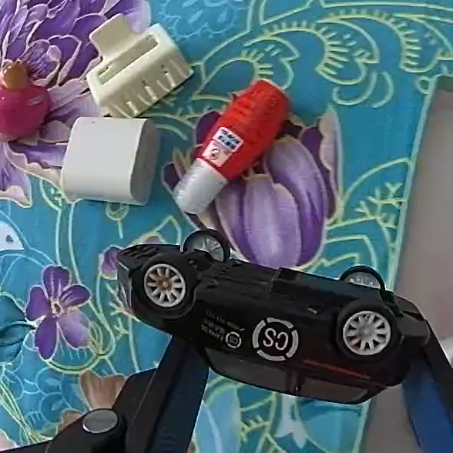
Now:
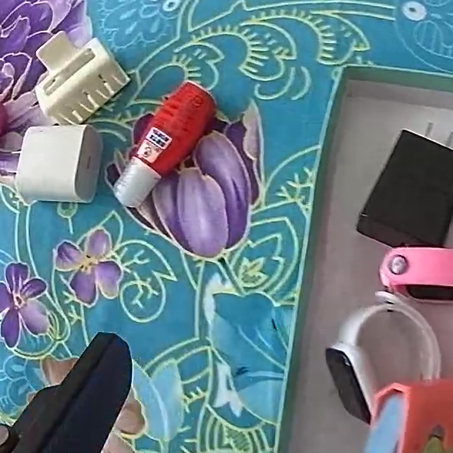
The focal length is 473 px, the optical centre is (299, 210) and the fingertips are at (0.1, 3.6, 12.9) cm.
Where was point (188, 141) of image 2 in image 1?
[261, 146]
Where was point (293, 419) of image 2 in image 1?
out of view
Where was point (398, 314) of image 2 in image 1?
out of view
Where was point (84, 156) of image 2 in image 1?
[141, 153]
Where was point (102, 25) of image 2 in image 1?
[162, 11]
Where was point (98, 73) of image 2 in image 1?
[161, 62]
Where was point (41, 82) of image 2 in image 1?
[93, 69]
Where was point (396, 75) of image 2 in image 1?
out of view
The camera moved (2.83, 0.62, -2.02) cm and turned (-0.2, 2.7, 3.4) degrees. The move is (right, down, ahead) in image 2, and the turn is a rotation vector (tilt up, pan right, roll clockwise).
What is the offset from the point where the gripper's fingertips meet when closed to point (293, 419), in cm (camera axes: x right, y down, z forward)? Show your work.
In image 1: out of view, so can't triangulate
Depth by eye ≈ 21.3 cm
Right of the camera ≈ -0.3 cm
Down from the camera ≈ 10.1 cm
From the fingertips = (right, down, depth) − fingertips = (-0.3, 10.1, 21.3) − (0.1, 3.6, 12.9) = (-0.4, 6.5, 8.4) cm
Between the fingers? no
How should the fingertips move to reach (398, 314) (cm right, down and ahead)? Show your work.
In image 1: out of view, so can't triangulate
Depth by eye ≈ 21.0 cm
Right of the camera ≈ 4.6 cm
Down from the camera ≈ 4.8 cm
From the fingertips = (right, down, depth) − fingertips = (4.6, 4.8, 21.0) − (0.1, 3.6, 12.9) = (4.5, 1.2, 8.1) cm
Between the fingers? no
